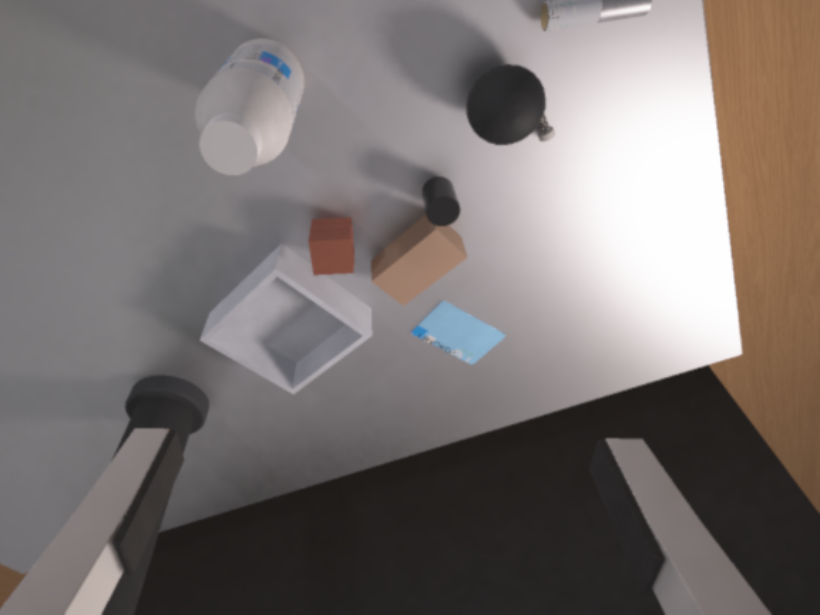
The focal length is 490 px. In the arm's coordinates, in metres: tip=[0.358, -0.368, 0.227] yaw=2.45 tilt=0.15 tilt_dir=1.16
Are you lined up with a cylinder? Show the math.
Cylinder: at (440, 201)
Where the gripper would land: (369, 88)
Error right in the image ≈ 0.053 m
Error up in the image ≈ -0.075 m
Image right, in the arm's axes = (cos(yaw), sin(yaw)) = (cos(2.45), sin(2.45)) = (-0.770, 0.638)
Image up, in the arm's axes = (-sin(yaw), cos(yaw)) = (-0.638, -0.770)
Move = error right * image right + error up * image up = 0.053 * (-0.770, 0.638) + (-0.075) * (-0.638, -0.770) = (0.007, 0.092) m
New position = tip + move = (0.358, -0.368) + (0.007, 0.092) = (0.365, -0.276) m
Length of the move = sqrt(0.007^2 + 0.092^2) = 0.092 m
Lined up (within 0.02 m)? 0.092 >= 0.02, so no
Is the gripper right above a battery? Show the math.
Battery: at (595, 7)
Where the gripper would land: (369, 88)
Error right in the image ≈ 0.146 m
Error up in the image ≈ 0.054 m
Image right, in the arm's axes = (cos(yaw), sin(yaw)) = (cos(2.45), sin(2.45)) = (-0.770, 0.638)
Image up, in the arm's axes = (-sin(yaw), cos(yaw)) = (-0.638, -0.770)
Move = error right * image right + error up * image up = 0.146 * (-0.770, 0.638) + 0.054 * (-0.638, -0.770) = (-0.147, 0.052) m
New position = tip + move = (0.358, -0.368) + (-0.147, 0.052) = (0.211, -0.316) m
Length of the move = sqrt((-0.147)^2 + 0.052^2) = 0.156 m
Lined up (within 0.02 m)? 0.156 >= 0.02, so no
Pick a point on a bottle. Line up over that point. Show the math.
Bottle: at (249, 107)
Where the gripper would land: (369, 88)
Error right in the image ≈ -0.065 m
Error up in the image ≈ 0.024 m, ignoring height (the point only appears below the landing spot because of the viewpoint)
Image right, in the arm's axes = (cos(yaw), sin(yaw)) = (cos(2.45), sin(2.45)) = (-0.770, 0.638)
Image up, in the arm's axes = (-sin(yaw), cos(yaw)) = (-0.638, -0.770)
Move = error right * image right + error up * image up = -0.065 * (-0.770, 0.638) + 0.024 * (-0.638, -0.770) = (0.035, -0.060) m
New position = tip + move = (0.358, -0.368) + (0.035, -0.060) = (0.393, -0.428) m
Length of the move = sqrt(0.035^2 + (-0.060)^2) = 0.069 m
Already lined up (within 0.02 m)? 0.069 >= 0.02, so no
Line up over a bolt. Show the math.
Bolt: at (545, 130)
Where the gripper would land: (369, 88)
Error right in the image ≈ 0.133 m
Error up in the image ≈ -0.030 m
Image right, in the arm's axes = (cos(yaw), sin(yaw)) = (cos(2.45), sin(2.45)) = (-0.770, 0.638)
Image up, in the arm's axes = (-sin(yaw), cos(yaw)) = (-0.638, -0.770)
Move = error right * image right + error up * image up = 0.133 * (-0.770, 0.638) + (-0.030) * (-0.638, -0.770) = (-0.083, 0.108) m
New position = tip + move = (0.358, -0.368) + (-0.083, 0.108) = (0.275, -0.260) m
Length of the move = sqrt((-0.083)^2 + 0.108^2) = 0.136 m
Already lined up (within 0.02 m)? 0.136 >= 0.02, so no
